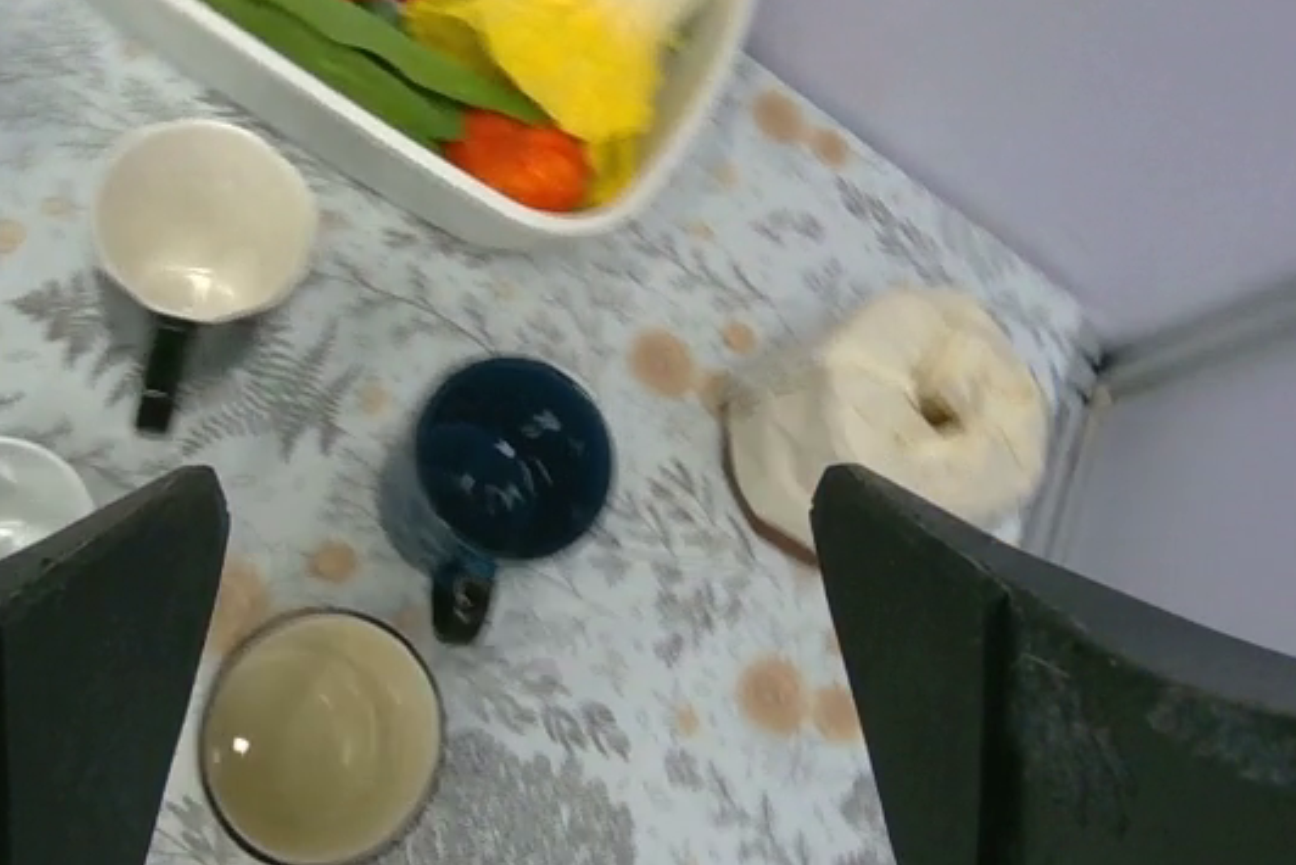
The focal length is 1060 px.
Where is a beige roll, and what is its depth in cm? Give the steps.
Location: (895, 405)
Edge pixels: (723, 448), (1042, 389)
Apparent span = √((1042 - 723)² + (448 - 389)²) = 324 px
Actual span ≈ 15.5 cm
Distance = focal length × actual span / apparent span = 1060 × 15.5 / 324 = 50.7 cm
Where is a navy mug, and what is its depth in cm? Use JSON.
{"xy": [510, 464], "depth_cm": 49.4}
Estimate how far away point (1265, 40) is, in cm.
53.5
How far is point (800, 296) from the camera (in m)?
0.635
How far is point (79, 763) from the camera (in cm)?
10.1
